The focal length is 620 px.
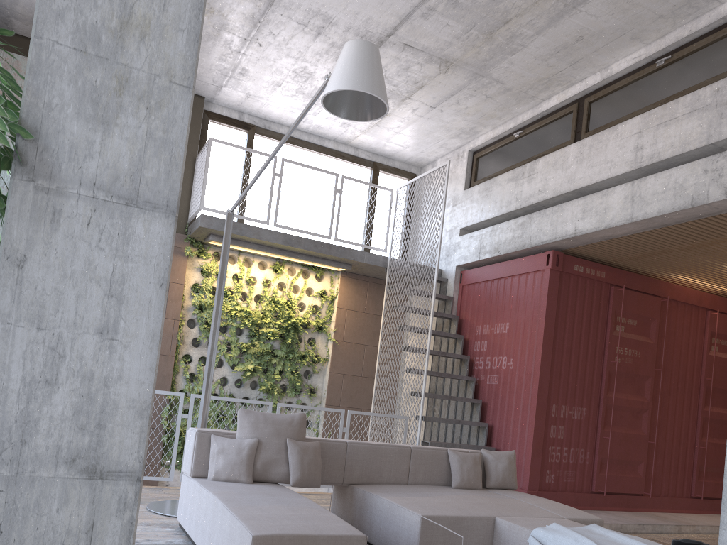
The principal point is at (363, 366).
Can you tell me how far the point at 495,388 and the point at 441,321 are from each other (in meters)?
1.59

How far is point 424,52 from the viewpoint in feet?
23.1

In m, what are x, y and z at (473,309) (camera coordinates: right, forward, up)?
(1.55, 8.81, 0.80)

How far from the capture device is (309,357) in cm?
952

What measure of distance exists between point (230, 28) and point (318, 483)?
17.4 ft

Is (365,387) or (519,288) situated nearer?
(519,288)

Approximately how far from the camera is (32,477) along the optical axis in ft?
5.12

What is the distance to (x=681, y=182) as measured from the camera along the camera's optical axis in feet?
19.2

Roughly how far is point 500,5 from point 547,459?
16.2 ft

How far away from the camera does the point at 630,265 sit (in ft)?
26.3

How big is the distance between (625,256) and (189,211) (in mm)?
5778

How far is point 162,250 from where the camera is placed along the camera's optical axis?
1.70m

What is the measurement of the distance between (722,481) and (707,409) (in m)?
1.09

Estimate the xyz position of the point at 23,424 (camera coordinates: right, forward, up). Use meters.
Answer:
(-0.85, 1.55, -0.15)

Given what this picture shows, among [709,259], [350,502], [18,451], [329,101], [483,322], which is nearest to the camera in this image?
[18,451]

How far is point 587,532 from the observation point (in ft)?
12.9

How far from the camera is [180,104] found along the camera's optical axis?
1.72 meters

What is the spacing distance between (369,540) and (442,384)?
15.0ft

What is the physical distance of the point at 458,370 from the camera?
8.72 metres

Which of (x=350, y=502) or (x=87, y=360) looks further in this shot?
(x=350, y=502)

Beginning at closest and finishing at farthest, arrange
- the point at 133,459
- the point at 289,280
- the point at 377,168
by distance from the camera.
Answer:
1. the point at 133,459
2. the point at 289,280
3. the point at 377,168

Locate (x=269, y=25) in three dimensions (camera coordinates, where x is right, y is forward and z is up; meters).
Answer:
(-1.04, 6.86, 3.75)

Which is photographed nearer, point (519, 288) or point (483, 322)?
point (519, 288)
